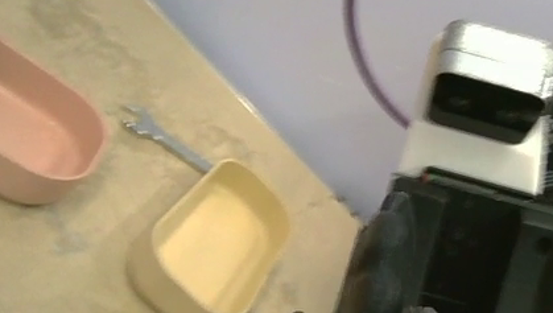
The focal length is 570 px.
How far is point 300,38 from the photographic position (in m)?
0.77

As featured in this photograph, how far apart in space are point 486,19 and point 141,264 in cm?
49.6

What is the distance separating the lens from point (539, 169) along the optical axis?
0.705 ft

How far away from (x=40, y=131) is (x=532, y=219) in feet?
1.36

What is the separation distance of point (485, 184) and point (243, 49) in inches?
24.42

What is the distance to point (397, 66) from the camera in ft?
2.45

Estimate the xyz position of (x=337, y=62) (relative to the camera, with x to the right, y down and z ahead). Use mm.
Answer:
(83, -123, 770)

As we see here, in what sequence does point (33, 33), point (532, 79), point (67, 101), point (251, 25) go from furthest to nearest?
point (251, 25), point (33, 33), point (67, 101), point (532, 79)

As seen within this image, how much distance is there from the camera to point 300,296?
607 mm

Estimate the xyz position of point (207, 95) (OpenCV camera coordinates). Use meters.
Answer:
(-0.077, -0.070, 0.716)

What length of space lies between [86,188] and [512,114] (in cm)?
38.9

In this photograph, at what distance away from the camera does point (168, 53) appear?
2.335ft

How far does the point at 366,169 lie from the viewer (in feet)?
2.70

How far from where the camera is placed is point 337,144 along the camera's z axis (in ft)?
2.69

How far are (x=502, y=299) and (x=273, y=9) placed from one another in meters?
0.62

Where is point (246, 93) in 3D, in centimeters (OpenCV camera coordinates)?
(-3.7, -8.6, 82.9)

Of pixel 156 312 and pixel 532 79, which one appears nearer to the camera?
pixel 532 79

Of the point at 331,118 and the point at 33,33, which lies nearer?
the point at 33,33

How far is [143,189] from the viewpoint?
548 mm

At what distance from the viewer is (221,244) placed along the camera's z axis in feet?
1.86

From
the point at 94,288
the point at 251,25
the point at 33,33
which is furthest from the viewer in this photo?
the point at 251,25

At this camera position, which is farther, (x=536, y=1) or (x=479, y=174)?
(x=536, y=1)

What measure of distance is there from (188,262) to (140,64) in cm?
24.3
